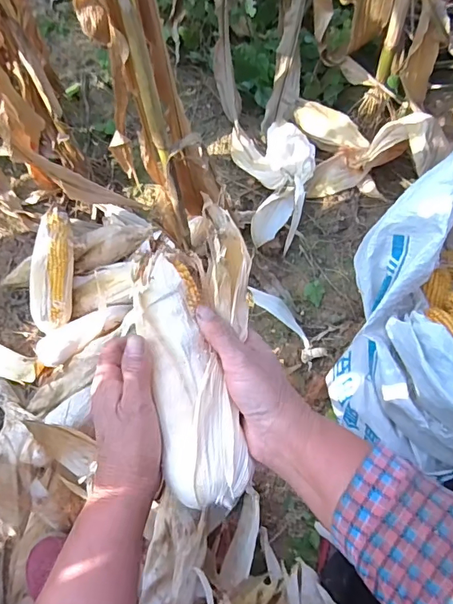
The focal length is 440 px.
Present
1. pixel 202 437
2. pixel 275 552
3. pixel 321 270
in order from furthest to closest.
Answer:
1. pixel 321 270
2. pixel 275 552
3. pixel 202 437

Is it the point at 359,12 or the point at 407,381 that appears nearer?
the point at 407,381

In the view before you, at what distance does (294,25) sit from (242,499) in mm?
944

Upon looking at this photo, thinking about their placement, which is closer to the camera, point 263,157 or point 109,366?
point 109,366

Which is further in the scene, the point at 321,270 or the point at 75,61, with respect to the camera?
the point at 75,61

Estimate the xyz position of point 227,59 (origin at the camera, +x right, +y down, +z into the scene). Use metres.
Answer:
(0.002, -0.538, 0.980)

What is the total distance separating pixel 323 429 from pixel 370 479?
4.3cm

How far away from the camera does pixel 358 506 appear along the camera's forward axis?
11.17 inches

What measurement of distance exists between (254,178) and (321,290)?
11.87 inches

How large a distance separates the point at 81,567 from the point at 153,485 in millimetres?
66

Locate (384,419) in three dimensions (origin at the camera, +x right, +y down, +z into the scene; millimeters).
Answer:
(229, 170, 640)

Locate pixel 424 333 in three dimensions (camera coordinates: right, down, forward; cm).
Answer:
(25.9, 4.1, 57.8)

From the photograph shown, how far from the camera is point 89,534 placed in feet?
0.99

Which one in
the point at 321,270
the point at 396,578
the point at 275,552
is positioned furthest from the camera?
the point at 321,270

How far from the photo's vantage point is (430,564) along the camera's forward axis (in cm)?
26.2

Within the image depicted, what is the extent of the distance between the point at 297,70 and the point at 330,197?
1.022 feet

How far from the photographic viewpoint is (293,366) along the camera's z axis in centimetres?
80.0

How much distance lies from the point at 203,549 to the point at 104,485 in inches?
14.00

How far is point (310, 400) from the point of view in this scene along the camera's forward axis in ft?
2.57

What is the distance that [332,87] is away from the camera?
1.10m

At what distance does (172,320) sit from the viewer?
33.8cm

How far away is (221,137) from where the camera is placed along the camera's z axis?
1.01 metres

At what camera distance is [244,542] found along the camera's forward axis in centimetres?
64.3
